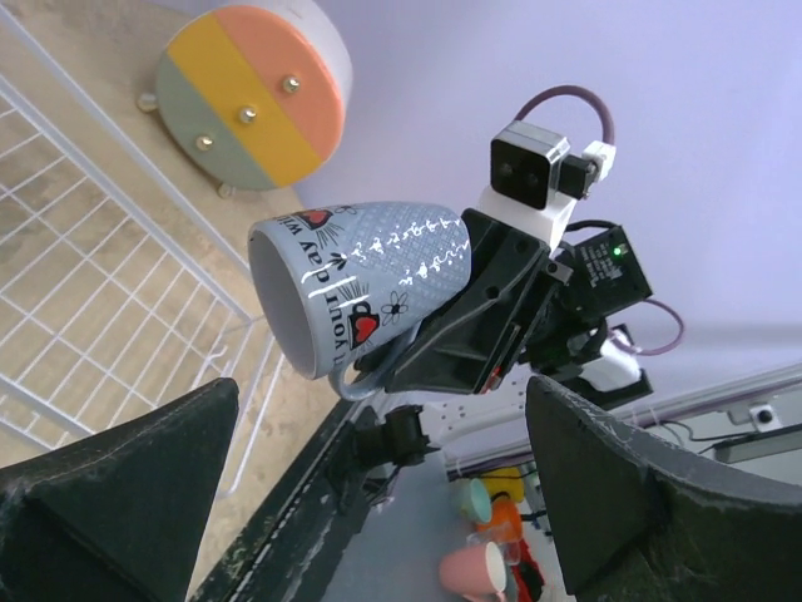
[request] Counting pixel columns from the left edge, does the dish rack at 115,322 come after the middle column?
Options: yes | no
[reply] no
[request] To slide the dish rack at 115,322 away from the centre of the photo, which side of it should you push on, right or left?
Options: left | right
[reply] right
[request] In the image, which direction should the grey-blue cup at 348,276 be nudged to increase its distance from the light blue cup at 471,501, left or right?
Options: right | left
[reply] left
